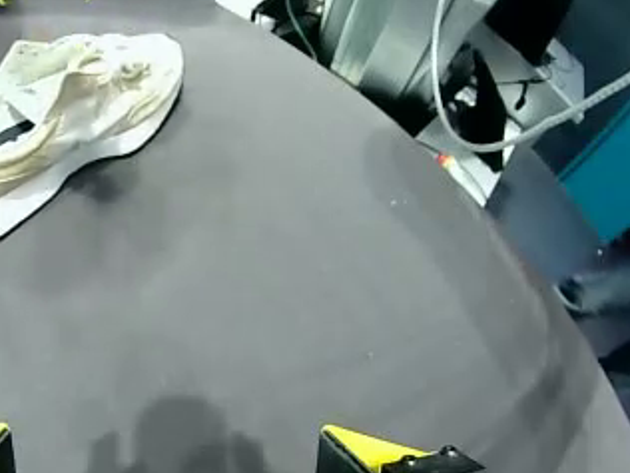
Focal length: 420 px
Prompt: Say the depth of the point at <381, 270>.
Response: The z-distance from the camera to the point at <381, 270> is 41.6 cm.

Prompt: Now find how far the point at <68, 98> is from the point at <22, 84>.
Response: The straight-line distance between the point at <22, 84> and the point at <68, 98> is 7.2 cm.

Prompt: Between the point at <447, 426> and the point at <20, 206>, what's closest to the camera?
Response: Between the point at <447, 426> and the point at <20, 206>, the lens is nearest to the point at <20, 206>.

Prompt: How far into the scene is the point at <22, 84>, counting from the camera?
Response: The distance between the lens and the point at <22, 84> is 29.9 cm.

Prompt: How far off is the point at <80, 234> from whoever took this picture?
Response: Seen from the camera, the point at <80, 234> lies at a depth of 32.5 cm.

